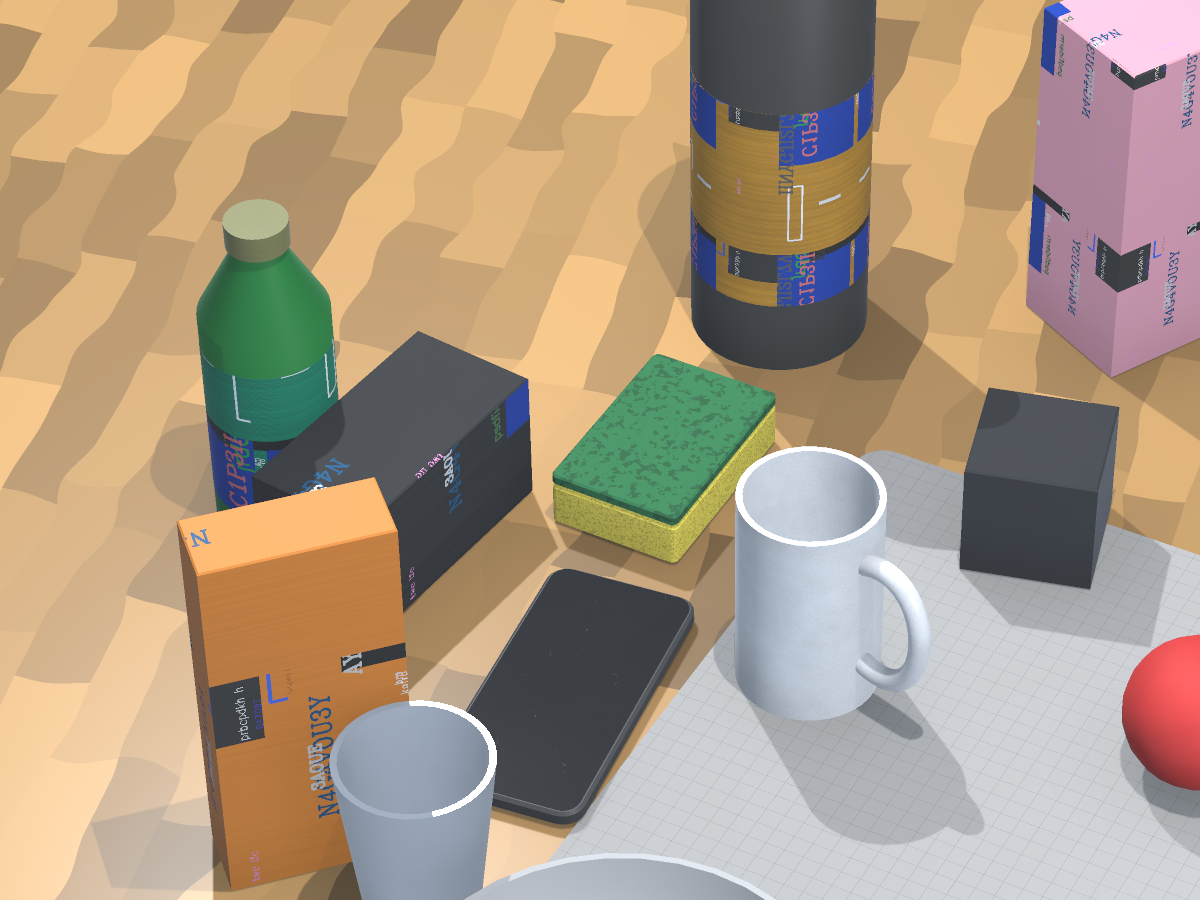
open gripper how much for the bottle @ x=261, y=348? Tell me briefly.
Around 0.06 m, I'd say.
Camera-to-bottle @ x=261, y=348 range? Tell me briefly.
Roughly 1.88 m from the viewpoint.
How long is it, the mug @ x=817, y=586? Tell me briefly.
Somewhere around 0.12 m.
